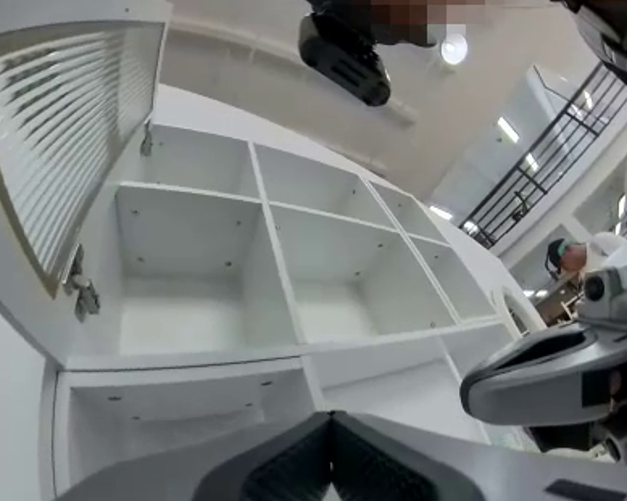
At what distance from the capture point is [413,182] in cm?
534.3

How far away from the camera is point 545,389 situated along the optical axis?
0.074 m

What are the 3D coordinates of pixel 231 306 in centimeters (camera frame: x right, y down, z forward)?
(-19.8, 13.1, 55.8)

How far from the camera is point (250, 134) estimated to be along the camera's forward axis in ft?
4.762

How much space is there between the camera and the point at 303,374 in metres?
0.272

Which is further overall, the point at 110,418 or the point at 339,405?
the point at 339,405

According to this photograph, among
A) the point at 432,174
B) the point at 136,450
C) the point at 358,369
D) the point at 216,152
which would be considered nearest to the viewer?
the point at 136,450

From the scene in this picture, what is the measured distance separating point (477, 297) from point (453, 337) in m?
0.281

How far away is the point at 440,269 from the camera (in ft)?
2.728

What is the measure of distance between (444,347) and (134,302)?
2.522 feet

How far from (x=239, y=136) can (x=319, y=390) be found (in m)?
1.457

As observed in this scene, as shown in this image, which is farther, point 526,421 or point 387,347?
point 387,347

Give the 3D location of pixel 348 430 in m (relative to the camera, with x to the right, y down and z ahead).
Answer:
(0.014, 0.071, 0.078)

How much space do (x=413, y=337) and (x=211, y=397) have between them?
34.3 cm

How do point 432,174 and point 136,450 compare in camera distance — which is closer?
point 136,450

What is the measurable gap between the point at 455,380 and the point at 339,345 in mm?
672

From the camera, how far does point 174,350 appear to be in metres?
0.430

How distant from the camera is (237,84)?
377.3cm

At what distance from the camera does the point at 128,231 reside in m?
0.426

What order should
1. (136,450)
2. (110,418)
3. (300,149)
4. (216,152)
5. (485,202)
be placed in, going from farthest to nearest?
1. (485,202)
2. (300,149)
3. (216,152)
4. (136,450)
5. (110,418)

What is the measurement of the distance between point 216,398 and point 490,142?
6222 millimetres

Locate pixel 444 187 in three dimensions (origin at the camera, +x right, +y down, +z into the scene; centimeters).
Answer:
(290.6, -150.3, 513.1)

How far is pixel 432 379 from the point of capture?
25.76 inches
